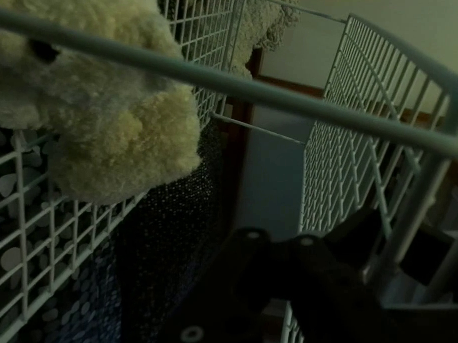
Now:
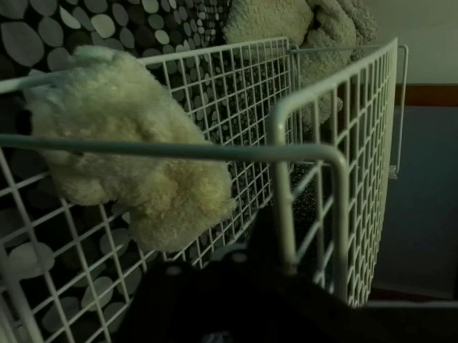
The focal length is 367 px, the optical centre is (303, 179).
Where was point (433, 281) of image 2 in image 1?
hidden
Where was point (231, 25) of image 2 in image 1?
out of view
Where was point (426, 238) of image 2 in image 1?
hidden
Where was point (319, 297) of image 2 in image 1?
on the gripper
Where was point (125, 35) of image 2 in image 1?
out of view
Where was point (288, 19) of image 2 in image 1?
out of view
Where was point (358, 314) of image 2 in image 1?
on the gripper
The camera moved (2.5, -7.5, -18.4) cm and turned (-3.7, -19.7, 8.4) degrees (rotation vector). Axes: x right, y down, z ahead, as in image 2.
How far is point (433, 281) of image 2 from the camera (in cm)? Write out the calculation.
Same point in image 1: hidden, so can't triangulate
Depth by eye ≈ 155.7 cm
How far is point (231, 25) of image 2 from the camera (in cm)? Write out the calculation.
Same point in image 1: out of view, so can't triangulate
Depth by eye ≈ 72.6 cm
